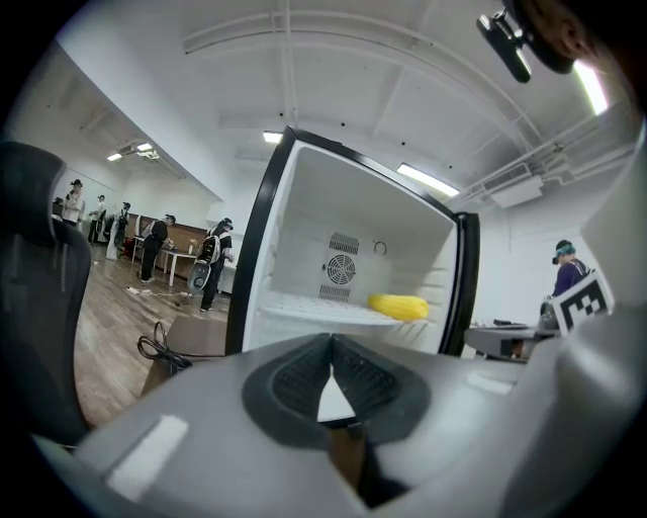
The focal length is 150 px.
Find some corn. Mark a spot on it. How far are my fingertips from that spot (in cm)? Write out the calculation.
Where the fingertips would meet: pixel (336, 328), depth ~ 11.0 cm
Corn: pixel (398, 306), depth ~ 29.0 cm
Ahead = object depth - fingertip depth = 29.0 - 11.0 = 18.0 cm
Right of the fingertips ~ 14.2 cm
Down from the fingertips ~ 4.5 cm
Distance = sqrt(ahead**2 + right**2 + down**2) = sqrt(18.0**2 + 14.2**2 + 4.5**2) = 23.4 cm
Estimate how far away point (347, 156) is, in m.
0.209
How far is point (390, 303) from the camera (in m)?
0.310
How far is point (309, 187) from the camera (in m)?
0.284
